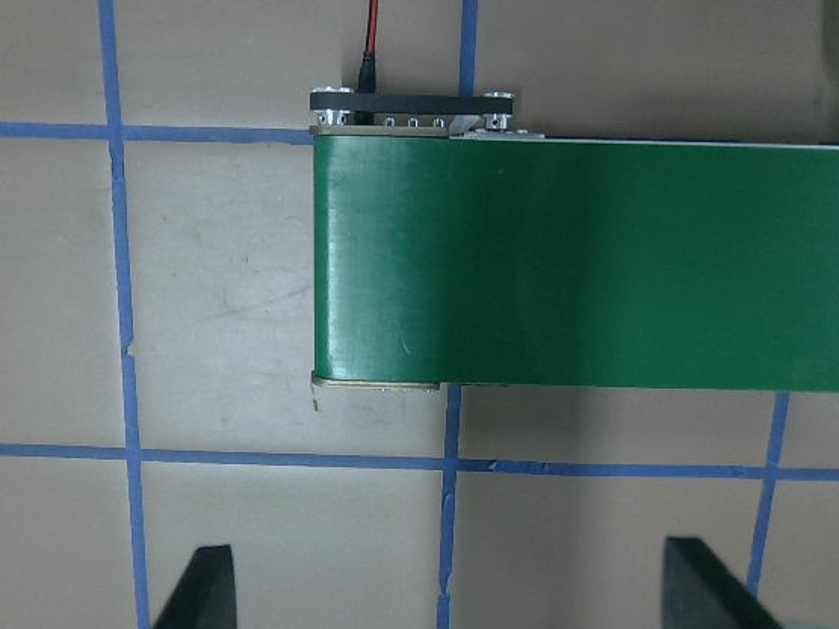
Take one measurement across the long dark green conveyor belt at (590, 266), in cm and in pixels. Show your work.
Actual span: about 14.6 cm
Edge pixels: (588, 384), (593, 142)
Span in pixels = sqrt((593 - 588)^2 + (384 - 142)^2) = 242 px
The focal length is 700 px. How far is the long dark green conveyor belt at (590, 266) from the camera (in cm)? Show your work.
Depth = focal length * actual span / span in pixels = 700 * 14.6 / 242 = 42.2 cm
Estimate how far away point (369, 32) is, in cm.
45.9
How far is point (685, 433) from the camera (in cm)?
51.9
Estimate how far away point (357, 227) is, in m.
0.419
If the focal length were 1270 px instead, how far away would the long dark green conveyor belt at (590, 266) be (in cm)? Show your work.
Depth = focal length * actual span / span in pixels = 1270 * 14.6 / 242 = 76.6 cm
